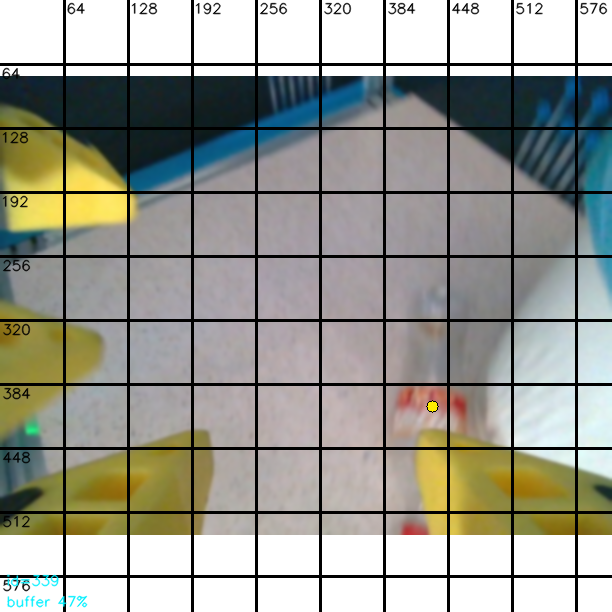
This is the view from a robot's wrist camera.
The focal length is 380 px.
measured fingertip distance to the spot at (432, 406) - 25.4 cm
